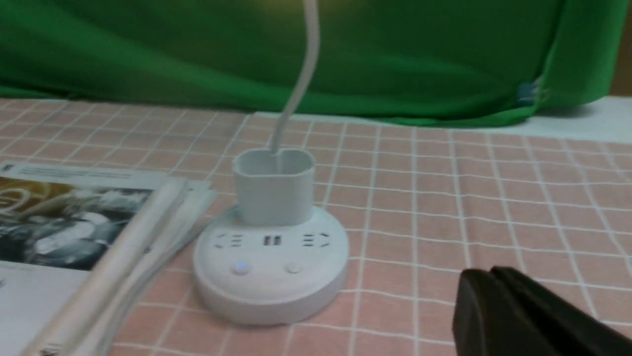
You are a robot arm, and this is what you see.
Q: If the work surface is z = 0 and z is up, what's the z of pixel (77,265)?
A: 32 millimeters
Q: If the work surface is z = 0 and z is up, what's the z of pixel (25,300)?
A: 32 millimeters
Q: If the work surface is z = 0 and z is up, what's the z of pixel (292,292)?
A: 27 millimeters
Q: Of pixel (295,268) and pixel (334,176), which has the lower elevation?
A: pixel (334,176)
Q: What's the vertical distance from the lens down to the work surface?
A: 293 millimeters
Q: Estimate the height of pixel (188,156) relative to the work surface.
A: 0 millimeters
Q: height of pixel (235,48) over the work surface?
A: 84 millimeters
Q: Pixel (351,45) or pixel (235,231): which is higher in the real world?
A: pixel (351,45)
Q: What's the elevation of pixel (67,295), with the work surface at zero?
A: 30 millimeters
